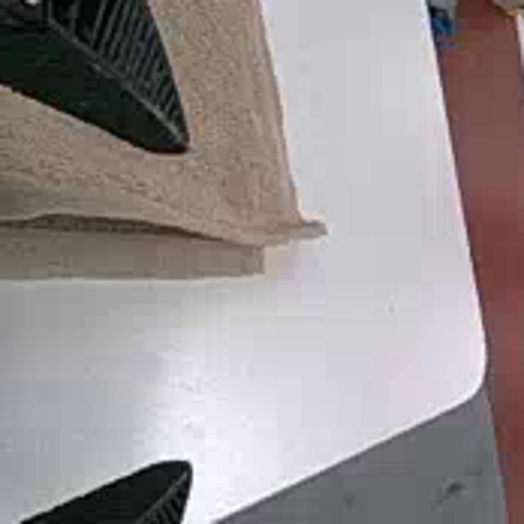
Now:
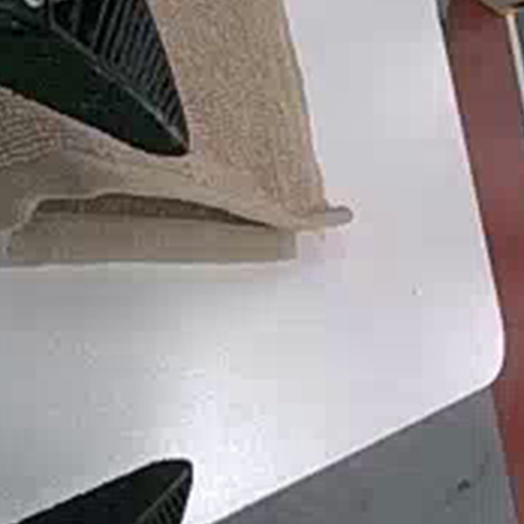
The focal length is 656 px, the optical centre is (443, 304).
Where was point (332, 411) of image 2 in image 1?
[298, 431]
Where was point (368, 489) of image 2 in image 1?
[359, 490]
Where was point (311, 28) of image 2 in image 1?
[293, 36]
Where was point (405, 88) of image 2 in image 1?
[391, 98]
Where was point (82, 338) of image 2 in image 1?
[32, 356]
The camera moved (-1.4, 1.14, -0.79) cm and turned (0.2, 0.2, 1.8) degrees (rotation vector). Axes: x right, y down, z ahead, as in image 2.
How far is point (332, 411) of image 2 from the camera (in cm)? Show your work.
Match in image 1: (298, 431)
Lens distortion: small
Without the rotation = (298, 431) rotated by (-0.2, -0.2, -1.8) degrees = (300, 438)
Shift in x = 300 − 332 = -32 px
Pixels from centre = 300 − 443 = -143 px
Depth = (focal length × move right − pixels from centre × move ahead) ÷ shift = (656 × (-1.4) − (-143) × (-0.79)) ÷ (-32) = (-918.4 − 112.97) ÷ (-32) = -1031.37 ÷ (-32) = 32.2 cm
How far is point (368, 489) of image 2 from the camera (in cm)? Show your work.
Match in image 1: (359, 490)
Lens distortion: small
Without the rotation = (359, 490) rotated by (-0.2, -0.2, -1.8) degrees = (363, 495)
Shift in y = 495 − 489 = 6 px, too small to triangulate
Depth by eye ≈ 157.1 cm
